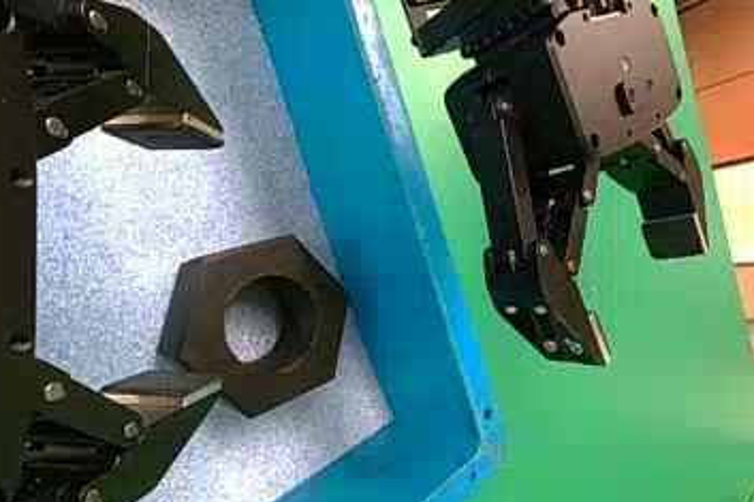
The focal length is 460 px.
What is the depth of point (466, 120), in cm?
17.3
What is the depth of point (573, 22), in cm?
15.2
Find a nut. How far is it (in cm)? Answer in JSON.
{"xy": [197, 310], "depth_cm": 23.4}
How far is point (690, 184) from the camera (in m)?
0.220
